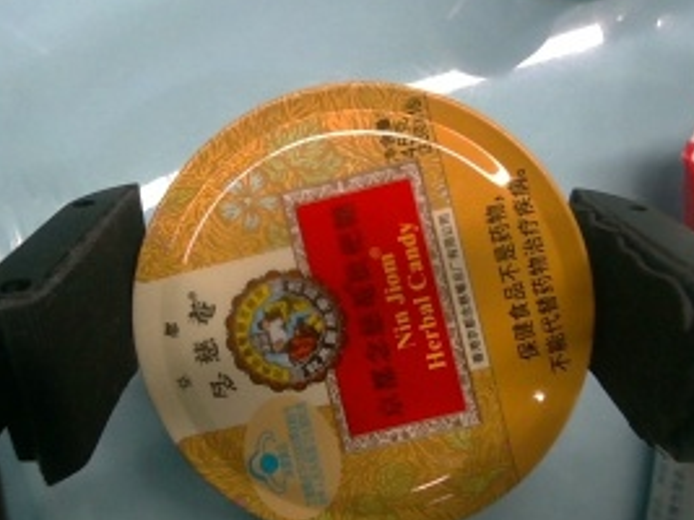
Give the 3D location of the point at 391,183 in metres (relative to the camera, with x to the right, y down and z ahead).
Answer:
(0.006, -0.010, 0.075)

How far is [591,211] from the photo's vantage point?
80 millimetres

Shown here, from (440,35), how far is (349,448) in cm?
8.1

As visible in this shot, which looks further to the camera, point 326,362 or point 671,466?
point 671,466

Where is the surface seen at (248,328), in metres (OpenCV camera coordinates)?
(-0.013, 0.009, 0.074)

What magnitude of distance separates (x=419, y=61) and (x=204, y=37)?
43 millimetres

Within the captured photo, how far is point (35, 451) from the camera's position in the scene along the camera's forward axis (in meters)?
0.06

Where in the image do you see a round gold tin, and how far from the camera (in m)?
(362,315), 0.074 m

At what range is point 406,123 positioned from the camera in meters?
0.08

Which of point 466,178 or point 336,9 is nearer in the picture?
point 466,178

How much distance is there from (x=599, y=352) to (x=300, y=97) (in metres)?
0.05

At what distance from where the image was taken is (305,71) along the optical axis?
110 mm

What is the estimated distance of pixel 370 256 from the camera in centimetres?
7.5

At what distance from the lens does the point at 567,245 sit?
2.94 inches

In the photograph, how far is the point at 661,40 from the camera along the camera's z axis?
0.12 metres

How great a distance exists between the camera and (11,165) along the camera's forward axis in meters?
0.11

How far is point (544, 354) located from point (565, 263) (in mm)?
12
